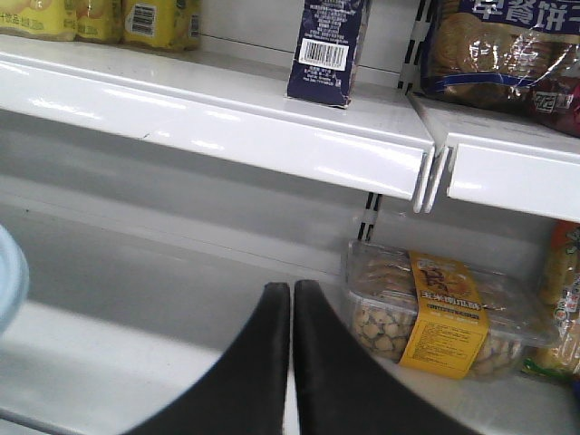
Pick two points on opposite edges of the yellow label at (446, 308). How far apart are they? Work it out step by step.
True size ≈ 14.6 cm
Opposite edges: (441, 374), (451, 260)
Size in pixels = sqrt((451 - 441)^2 + (374 - 260)^2) = 114 px
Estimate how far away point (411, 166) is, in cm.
24.5
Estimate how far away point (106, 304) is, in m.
0.549
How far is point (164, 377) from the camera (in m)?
0.456
